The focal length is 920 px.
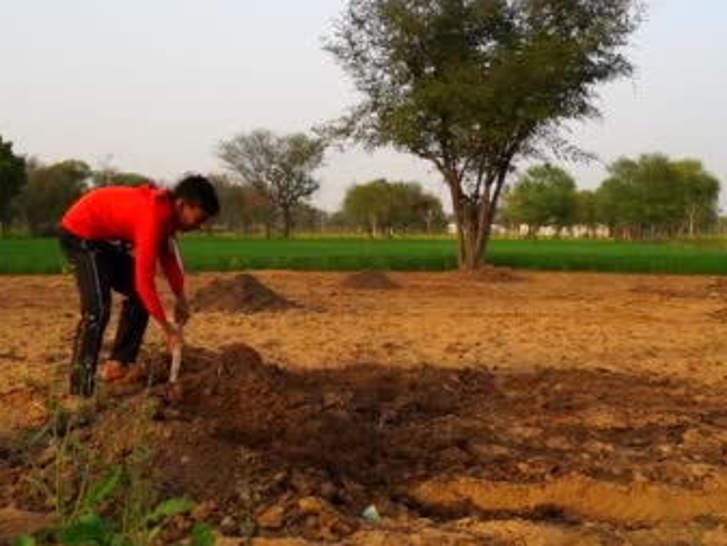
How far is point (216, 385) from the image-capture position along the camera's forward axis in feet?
17.9

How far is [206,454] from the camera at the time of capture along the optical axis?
180 inches

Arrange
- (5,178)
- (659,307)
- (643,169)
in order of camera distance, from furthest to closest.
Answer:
(643,169) > (5,178) > (659,307)

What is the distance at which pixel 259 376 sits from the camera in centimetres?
567

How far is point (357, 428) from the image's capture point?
5453mm

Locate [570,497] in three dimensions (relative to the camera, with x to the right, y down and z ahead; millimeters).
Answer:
(1108, 1200, 4910)

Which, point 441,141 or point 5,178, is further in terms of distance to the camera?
point 5,178

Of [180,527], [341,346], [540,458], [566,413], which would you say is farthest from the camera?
[341,346]

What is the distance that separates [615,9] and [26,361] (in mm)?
20535

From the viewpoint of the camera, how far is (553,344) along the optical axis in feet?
33.7

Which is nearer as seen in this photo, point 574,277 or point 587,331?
point 587,331

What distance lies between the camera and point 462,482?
5.01 m

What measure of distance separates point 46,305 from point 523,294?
938 cm

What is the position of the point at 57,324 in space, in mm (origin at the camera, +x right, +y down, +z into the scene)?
(-3738, 632, 11168)

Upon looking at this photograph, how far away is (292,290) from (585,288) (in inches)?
285

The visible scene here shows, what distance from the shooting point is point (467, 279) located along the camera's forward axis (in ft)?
76.7

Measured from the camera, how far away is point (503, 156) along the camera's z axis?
2558 centimetres

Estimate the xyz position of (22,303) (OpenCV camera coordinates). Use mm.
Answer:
(-5497, 488, 14757)

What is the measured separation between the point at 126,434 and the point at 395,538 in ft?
4.95

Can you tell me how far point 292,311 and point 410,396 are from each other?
22.8 feet

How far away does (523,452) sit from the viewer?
5.57 meters

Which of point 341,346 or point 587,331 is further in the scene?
point 587,331

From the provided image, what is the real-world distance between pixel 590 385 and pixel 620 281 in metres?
17.8
